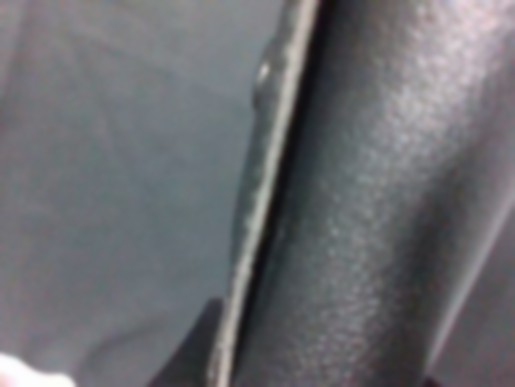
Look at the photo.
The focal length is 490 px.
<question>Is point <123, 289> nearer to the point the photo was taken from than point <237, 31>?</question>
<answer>No.</answer>
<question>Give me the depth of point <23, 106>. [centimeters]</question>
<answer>28.9 cm.</answer>
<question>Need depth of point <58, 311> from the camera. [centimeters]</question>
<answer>32.6 cm.</answer>
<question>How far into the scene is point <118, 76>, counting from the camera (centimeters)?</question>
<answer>28.3 cm.</answer>
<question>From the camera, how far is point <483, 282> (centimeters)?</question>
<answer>31.6 cm.</answer>
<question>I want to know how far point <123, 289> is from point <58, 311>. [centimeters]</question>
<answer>4.6 cm.</answer>
